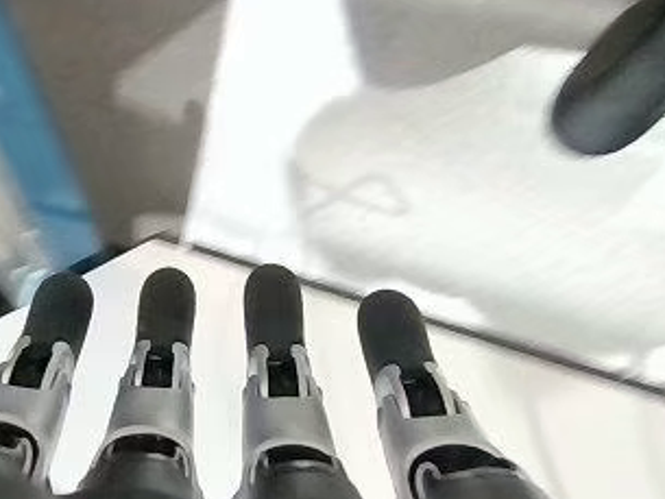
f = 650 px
depth check: pixel <171, 297> beyond pixel <598, 1>? Reply YES or NO.
NO
Between pixel <511, 234> and pixel <661, 86>, what's closest to the camera?
Pixel <661, 86>
I need to know which of pixel <42, 16> and pixel <68, 227> is farther from the camera.
Pixel <42, 16>
Between pixel <511, 234> and pixel <598, 1>, how far is it?
Around 6.4 inches
Not the pixel distance, the real one: how far is pixel <548, 75> from pixel <42, 16>?
Around 16.7 inches
